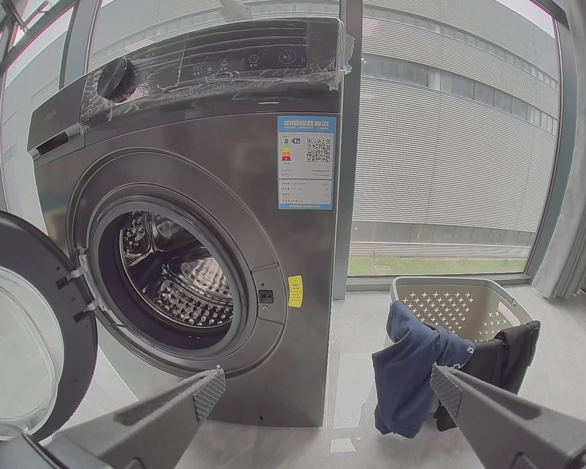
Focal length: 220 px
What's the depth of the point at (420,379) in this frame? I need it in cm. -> Approx. 34.0cm.
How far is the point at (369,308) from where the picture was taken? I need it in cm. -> Approx. 98.3cm.
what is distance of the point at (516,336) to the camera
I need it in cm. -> Approx. 31.0cm.
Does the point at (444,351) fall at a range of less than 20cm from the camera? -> No.
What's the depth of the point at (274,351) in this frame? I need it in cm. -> Approx. 36.5cm.
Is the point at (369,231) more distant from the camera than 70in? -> No.
